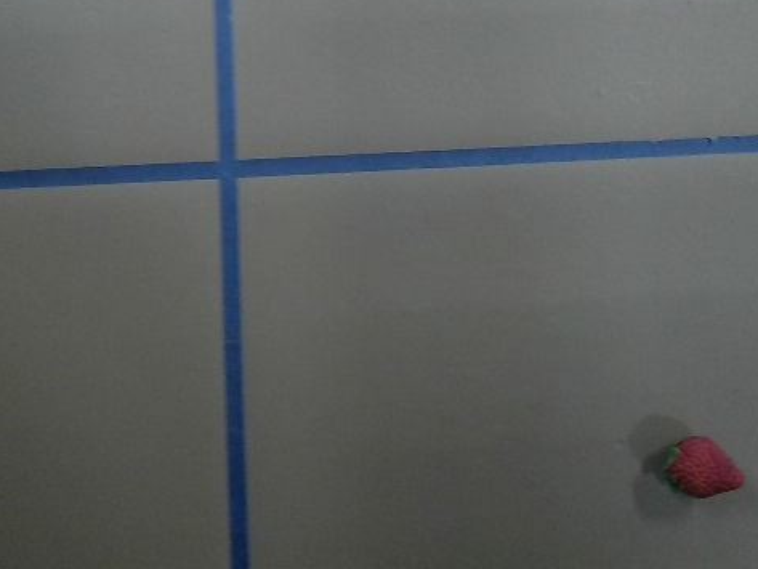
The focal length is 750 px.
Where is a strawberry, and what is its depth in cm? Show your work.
Position in the image: (702, 472)
Edges: (682, 490), (721, 450)
Span in the image = sqrt((721 - 682)^2 + (490 - 450)^2) = 56 px
Actual span: about 2.9 cm
Depth = focal length * actual span / span in the image = 750 * 2.9 / 56 = 38.8 cm
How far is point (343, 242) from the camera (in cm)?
40.7
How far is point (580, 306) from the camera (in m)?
0.407
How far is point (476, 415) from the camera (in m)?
0.403
